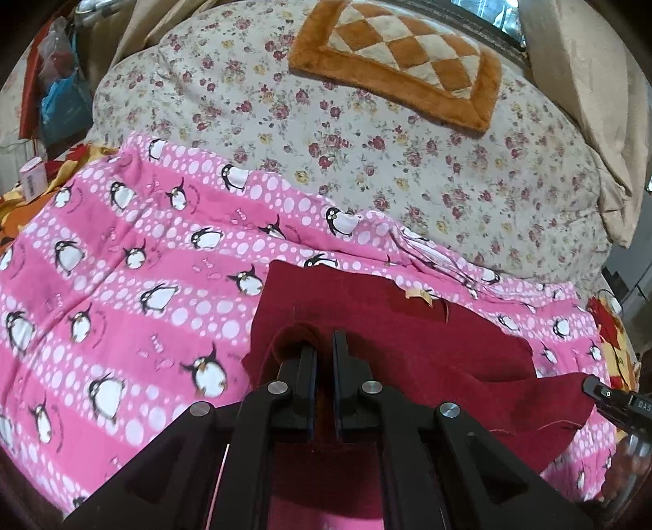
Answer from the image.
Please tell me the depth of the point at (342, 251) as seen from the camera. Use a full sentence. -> The point at (342, 251) has a depth from the camera of 40.2 centimetres.
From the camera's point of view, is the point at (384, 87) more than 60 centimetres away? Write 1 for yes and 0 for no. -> 0
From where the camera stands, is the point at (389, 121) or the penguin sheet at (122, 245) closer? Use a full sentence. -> For the point at (389, 121) versus the penguin sheet at (122, 245), closer to the camera is the penguin sheet at (122, 245).
